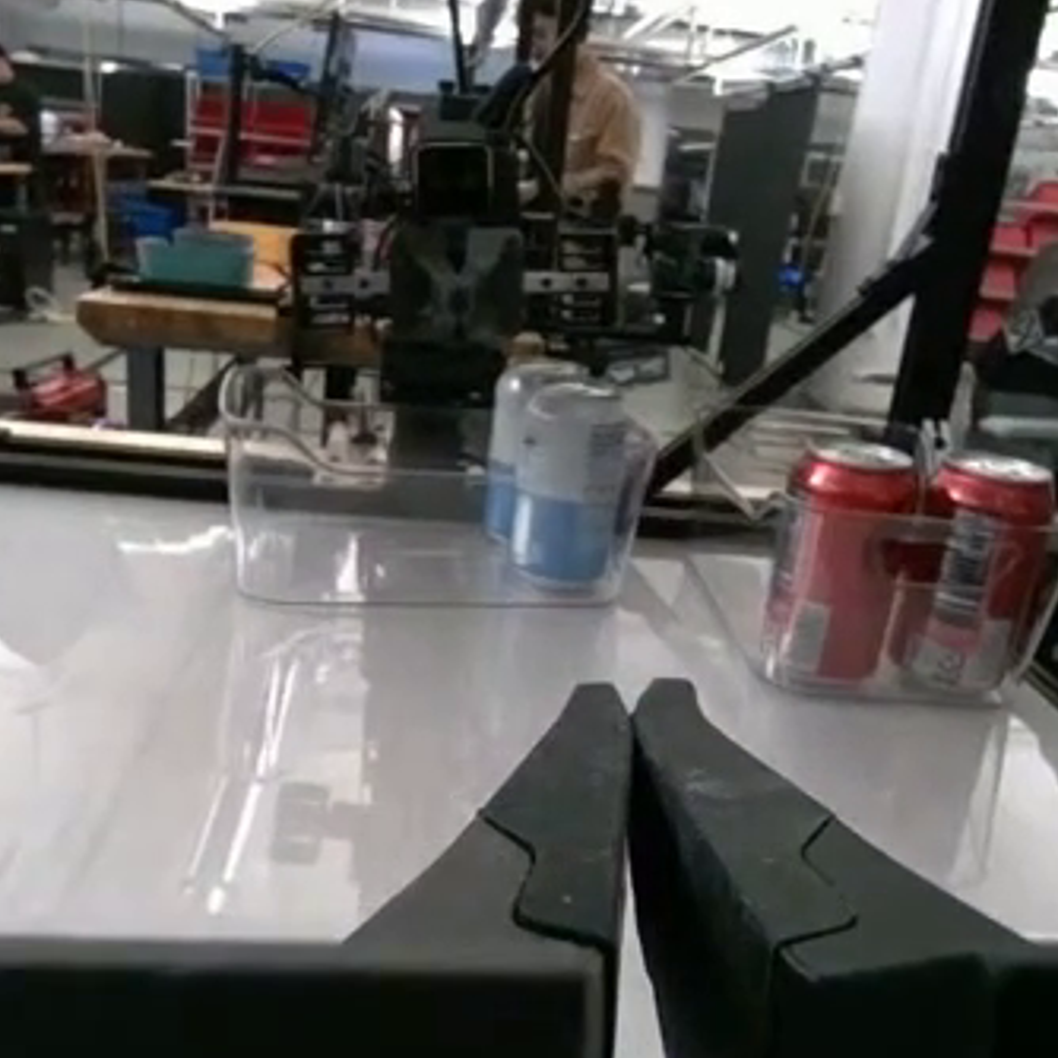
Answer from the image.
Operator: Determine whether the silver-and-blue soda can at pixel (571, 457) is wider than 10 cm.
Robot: No.
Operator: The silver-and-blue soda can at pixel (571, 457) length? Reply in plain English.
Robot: About 13.0 cm.
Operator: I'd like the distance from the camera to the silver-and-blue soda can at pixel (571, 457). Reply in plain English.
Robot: 62.4 cm, roughly.
